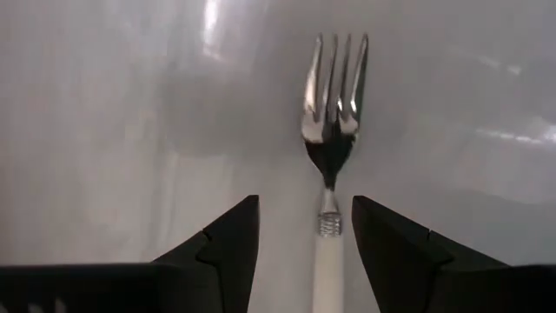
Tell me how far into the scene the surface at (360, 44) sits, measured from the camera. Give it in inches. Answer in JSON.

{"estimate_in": 5}

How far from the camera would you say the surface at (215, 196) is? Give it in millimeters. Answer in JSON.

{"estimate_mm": 145}

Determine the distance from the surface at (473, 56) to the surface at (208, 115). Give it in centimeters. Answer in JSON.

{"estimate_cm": 12}

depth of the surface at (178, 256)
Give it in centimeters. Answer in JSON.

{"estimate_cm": 6}

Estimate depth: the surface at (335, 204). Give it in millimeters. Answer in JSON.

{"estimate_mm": 147}

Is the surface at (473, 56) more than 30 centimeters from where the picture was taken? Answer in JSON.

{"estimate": false}

